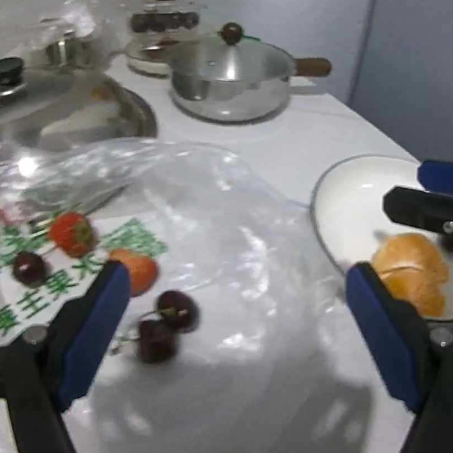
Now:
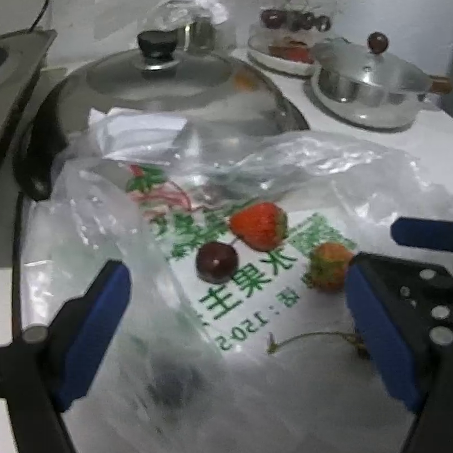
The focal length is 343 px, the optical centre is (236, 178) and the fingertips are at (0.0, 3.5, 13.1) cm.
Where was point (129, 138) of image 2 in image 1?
out of view
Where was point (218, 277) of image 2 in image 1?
[30, 283]
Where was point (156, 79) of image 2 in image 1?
[11, 103]
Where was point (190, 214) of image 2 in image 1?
[16, 227]
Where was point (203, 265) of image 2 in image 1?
[17, 274]
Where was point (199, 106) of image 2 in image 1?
[44, 125]
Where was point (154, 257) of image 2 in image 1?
out of view
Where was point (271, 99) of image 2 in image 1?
[116, 108]
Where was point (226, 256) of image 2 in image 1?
[31, 265]
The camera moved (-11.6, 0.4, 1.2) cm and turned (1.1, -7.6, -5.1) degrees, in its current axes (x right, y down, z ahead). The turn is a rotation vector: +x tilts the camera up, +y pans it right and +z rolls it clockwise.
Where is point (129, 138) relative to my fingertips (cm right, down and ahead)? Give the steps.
In image 1: out of view, so can't triangulate
Estimated depth ≈ 21.0 cm
Right of the camera ≈ -6.8 cm
Down from the camera ≈ -2.6 cm
From the fingertips = (right, down, depth) - fingertips = (-6.8, -2.6, 21.0) - (0.0, 3.5, 13.1) = (-6.8, -6.1, 7.9) cm
Between the fingers? no
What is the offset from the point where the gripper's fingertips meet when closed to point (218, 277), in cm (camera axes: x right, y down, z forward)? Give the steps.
In image 1: (30, 283)
Lens distortion: too large to triangulate
Estimated depth ≈ 20.9 cm
Right of the camera ≈ -1.1 cm
Down from the camera ≈ 6.2 cm
From the fingertips = (right, down, depth) - fingertips = (-1.1, 6.2, 20.9) - (0.0, 3.5, 13.1) = (-1.1, 2.7, 7.8) cm
Between the fingers? no
